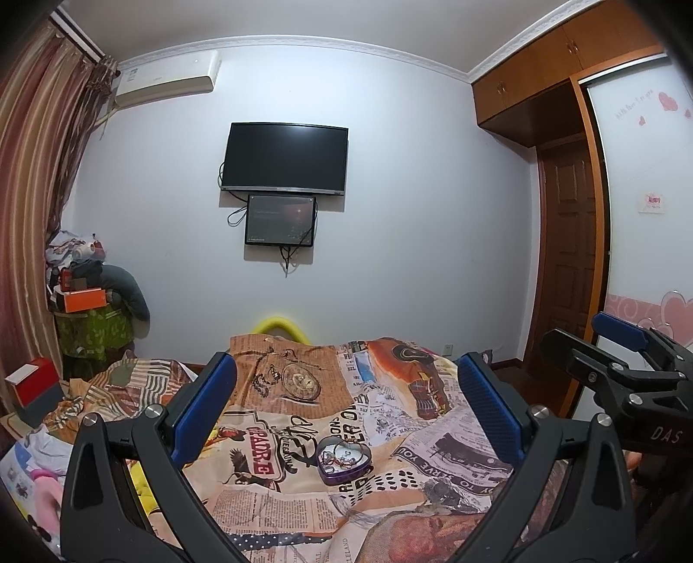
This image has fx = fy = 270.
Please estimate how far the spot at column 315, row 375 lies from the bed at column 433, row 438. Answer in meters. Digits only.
0.47
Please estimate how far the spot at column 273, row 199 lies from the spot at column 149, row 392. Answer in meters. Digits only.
1.16
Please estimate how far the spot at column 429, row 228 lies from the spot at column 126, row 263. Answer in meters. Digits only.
2.08
